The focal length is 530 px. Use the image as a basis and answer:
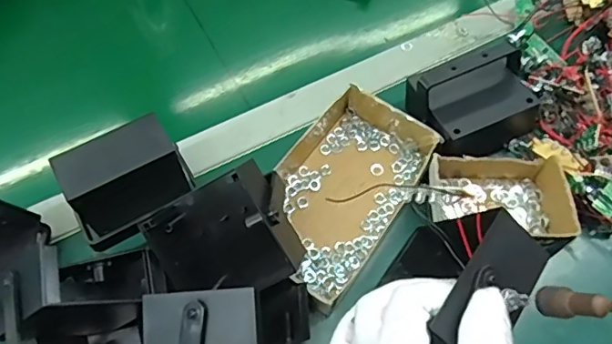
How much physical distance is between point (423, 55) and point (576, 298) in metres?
0.35

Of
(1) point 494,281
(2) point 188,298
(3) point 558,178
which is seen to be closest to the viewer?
(1) point 494,281

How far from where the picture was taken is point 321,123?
1.592 ft

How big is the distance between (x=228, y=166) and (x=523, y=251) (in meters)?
0.26

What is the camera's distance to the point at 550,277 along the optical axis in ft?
1.46

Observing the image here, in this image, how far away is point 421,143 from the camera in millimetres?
466

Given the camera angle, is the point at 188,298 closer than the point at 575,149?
Yes

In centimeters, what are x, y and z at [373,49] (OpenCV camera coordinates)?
(7.3, -13.2, 56.8)

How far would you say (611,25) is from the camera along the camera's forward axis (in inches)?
20.11

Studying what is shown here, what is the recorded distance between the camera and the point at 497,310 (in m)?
0.25

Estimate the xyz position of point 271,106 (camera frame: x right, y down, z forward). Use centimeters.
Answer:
(-3.3, -6.3, 50.8)

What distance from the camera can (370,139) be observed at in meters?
0.48

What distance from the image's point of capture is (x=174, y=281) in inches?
14.62

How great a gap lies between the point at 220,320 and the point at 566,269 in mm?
296

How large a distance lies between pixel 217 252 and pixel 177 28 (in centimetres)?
50.9

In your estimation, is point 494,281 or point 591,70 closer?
point 494,281

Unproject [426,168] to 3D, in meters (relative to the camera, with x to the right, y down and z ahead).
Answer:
(0.101, -0.003, 0.441)

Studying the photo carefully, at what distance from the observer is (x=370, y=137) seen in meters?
0.48

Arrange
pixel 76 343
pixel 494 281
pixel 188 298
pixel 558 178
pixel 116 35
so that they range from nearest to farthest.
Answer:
pixel 494 281
pixel 188 298
pixel 76 343
pixel 558 178
pixel 116 35

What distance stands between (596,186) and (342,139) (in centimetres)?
21.7

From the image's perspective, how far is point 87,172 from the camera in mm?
383

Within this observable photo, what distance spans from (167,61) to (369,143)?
47.0cm

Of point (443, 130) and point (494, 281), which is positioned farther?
point (443, 130)
